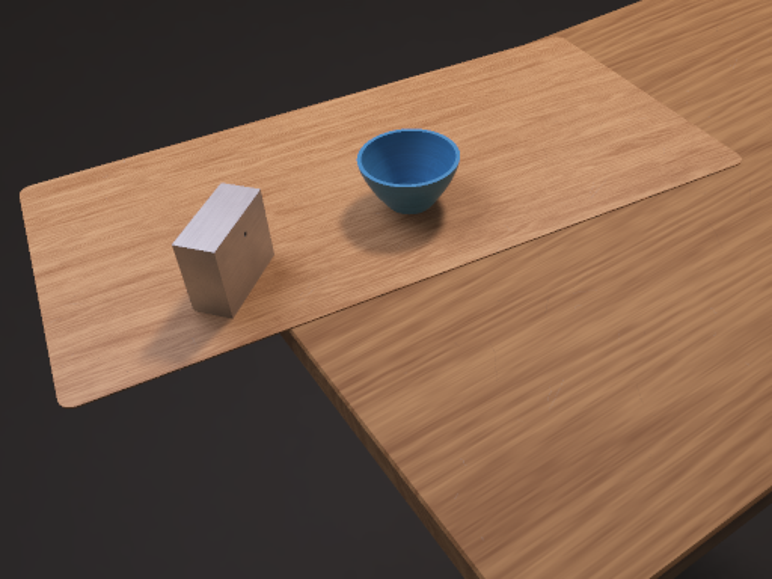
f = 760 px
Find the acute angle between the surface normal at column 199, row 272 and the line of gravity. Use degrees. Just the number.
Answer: 90
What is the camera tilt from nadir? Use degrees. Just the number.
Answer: 46
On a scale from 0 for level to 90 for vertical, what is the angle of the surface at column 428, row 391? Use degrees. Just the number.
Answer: 0
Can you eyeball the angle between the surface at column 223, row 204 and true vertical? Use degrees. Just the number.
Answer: 90
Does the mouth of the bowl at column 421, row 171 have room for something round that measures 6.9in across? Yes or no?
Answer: no
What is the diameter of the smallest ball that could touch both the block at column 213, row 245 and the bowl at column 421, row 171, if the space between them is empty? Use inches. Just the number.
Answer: 3.6
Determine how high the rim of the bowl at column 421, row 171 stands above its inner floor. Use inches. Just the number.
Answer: 1.7
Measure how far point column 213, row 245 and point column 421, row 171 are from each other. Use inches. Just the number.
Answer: 9.0
